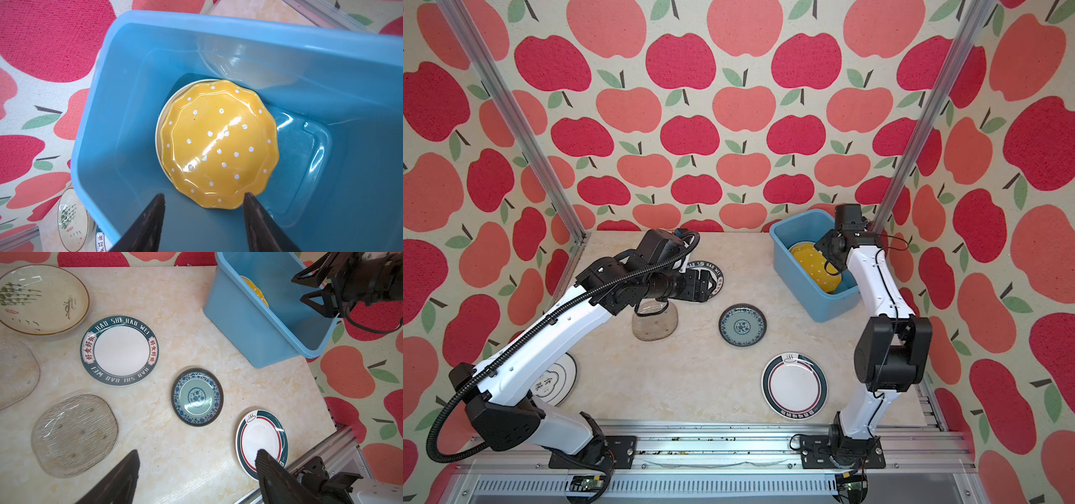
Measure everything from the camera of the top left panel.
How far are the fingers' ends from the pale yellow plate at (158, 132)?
about 17.6 centimetres
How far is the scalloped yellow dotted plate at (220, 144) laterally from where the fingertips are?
right: 3.1 centimetres
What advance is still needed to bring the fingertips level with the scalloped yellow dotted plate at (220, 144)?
about 13.7 centimetres
